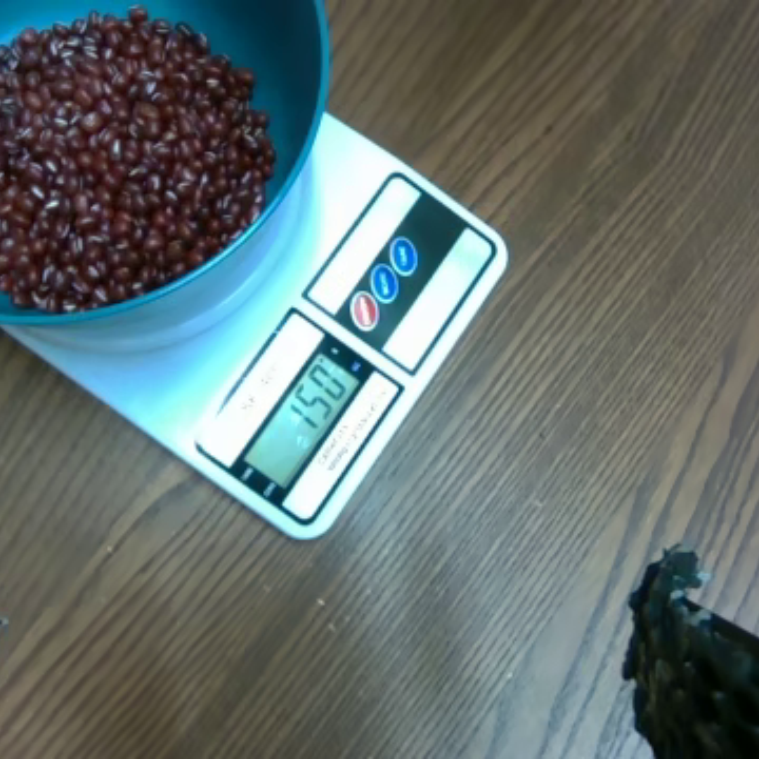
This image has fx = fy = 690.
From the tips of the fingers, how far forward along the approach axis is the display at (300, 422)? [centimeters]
The axial distance from the jaws to the display at (300, 422) is 16 centimeters.

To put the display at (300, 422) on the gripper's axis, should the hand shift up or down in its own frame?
In the end effector's frame, pointing straight at the display at (300, 422) requires the gripper to move down.

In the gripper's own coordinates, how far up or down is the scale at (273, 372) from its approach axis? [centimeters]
The TCP, moving up or down in gripper coordinates to center on the scale at (273, 372), needs to go 4 centimeters down.

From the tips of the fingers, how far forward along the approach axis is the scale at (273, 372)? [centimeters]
The axial distance from the jaws to the scale at (273, 372) is 17 centimeters.

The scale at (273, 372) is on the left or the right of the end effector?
To bring the tool in line with the scale at (273, 372), nudge it left.

